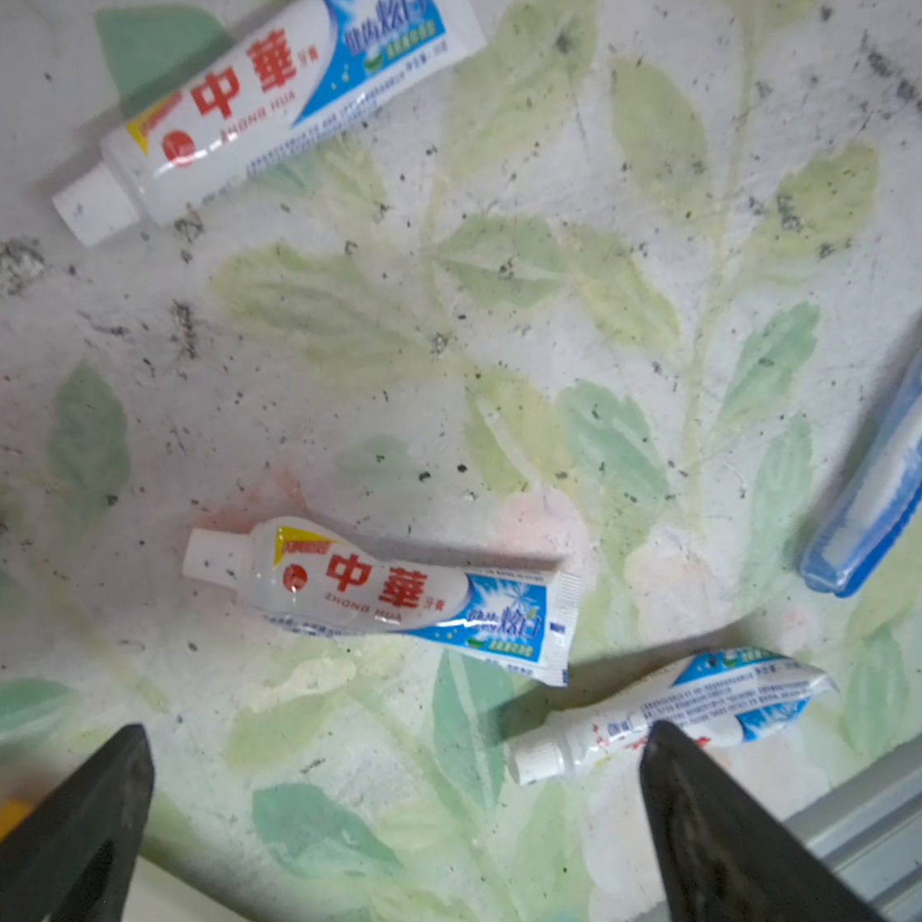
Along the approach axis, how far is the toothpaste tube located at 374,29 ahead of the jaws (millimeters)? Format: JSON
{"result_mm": 89}

